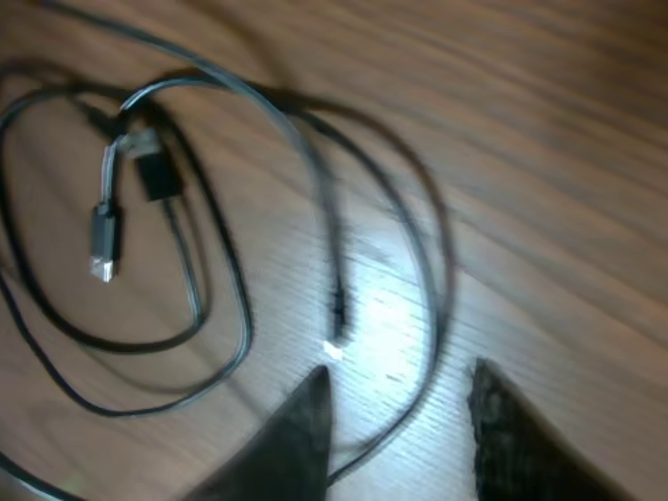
[INFO] end effector lateral offset to the small plug @ (106,215): 0.15 metres left
[INFO] the small plug @ (106,215) along-axis offset from the gripper tips: 0.14 metres
